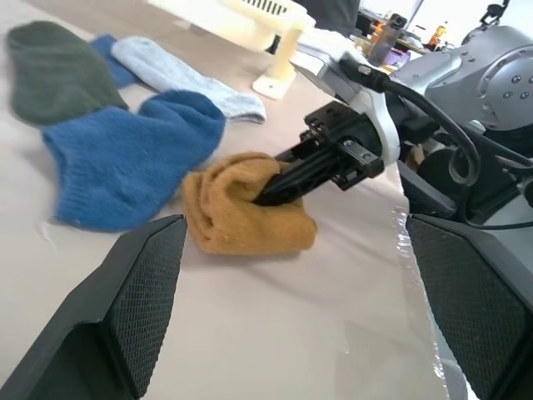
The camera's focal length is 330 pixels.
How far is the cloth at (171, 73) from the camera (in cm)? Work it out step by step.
Real size ~ 17.7 cm
Opposite edges: (115, 44), (261, 122)
Apparent size = sqrt((261 - 115)**2 + (122 - 44)**2) = 166 px
Distance from the camera = focal length * real size / apparent size = 330 * 17.7 / 166 = 35.2 cm
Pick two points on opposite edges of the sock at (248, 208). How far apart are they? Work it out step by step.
Real size ~ 6.9 cm
Opposite edges: (241, 154), (255, 254)
Apparent size = sqrt((255 - 241)**2 + (254 - 154)**2) = 101 px
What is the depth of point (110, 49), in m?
0.355
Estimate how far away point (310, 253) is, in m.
0.239
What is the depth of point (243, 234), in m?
0.200
